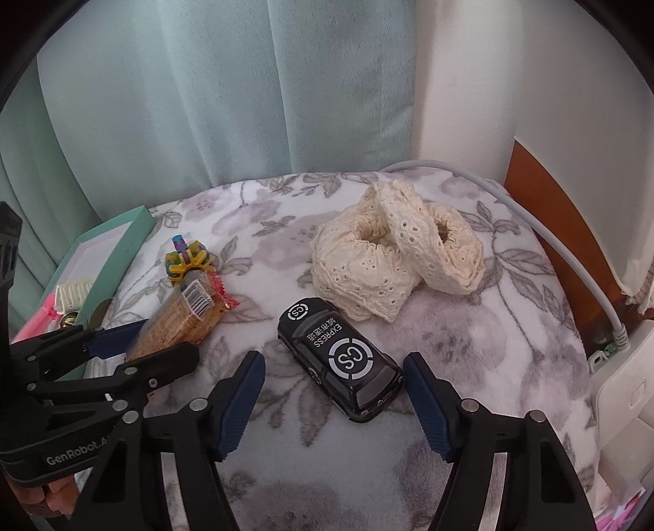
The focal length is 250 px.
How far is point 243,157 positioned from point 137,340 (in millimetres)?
209

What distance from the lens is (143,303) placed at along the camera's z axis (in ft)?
0.574

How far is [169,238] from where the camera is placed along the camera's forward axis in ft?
0.751

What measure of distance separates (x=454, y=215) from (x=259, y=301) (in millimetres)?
134

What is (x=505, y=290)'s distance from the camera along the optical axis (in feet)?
0.432

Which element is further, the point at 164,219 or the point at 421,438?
the point at 164,219

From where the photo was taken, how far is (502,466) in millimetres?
74

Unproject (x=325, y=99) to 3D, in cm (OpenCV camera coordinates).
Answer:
(-0.5, -16.6, 17.7)

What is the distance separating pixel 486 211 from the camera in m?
0.178

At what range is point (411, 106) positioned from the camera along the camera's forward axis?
18.3cm

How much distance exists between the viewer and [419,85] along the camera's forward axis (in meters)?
0.175

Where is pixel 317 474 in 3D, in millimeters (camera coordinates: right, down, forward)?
(-6, 84, 91)

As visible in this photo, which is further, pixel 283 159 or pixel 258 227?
pixel 283 159

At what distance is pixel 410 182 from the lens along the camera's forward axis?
214mm

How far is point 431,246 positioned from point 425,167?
17.3 cm

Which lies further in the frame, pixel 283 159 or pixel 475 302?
pixel 283 159

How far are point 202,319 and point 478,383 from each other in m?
0.151

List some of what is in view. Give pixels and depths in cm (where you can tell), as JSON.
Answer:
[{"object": "black toy car", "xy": [341, 361], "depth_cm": 9.8}, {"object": "cream lace scrunchies", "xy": [392, 262]}, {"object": "grey cable", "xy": [551, 241]}]
